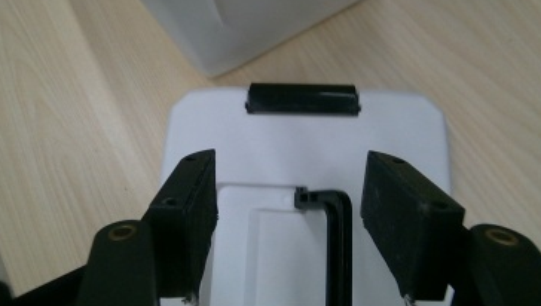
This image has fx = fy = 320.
Query: Depth estimate for the point at (86,112), please.
Result: about 9.4 inches
Query: closest to cam between the point at (144,12) and the point at (263,122)?
Result: the point at (263,122)
Query: hey which is further back, the point at (416,149) or the point at (58,153)
Result: the point at (58,153)
Query: How far off is the point at (474,189) from whoever took this picture?
Result: about 8.4 inches
Query: How far back from the lens is the point at (451,177)?
Result: about 7.7 inches
Query: If I drew a straight line from the point at (416,149) to the point at (144,12), how long would it be?
Result: about 8.8 inches
Query: What's the length of the vector from the point at (86,112) to the point at (474,189)?
Result: about 11.0 inches
Query: How far would I have to move to get from the point at (58,153) to the point at (451,177) in a straight line?
Result: about 10.6 inches
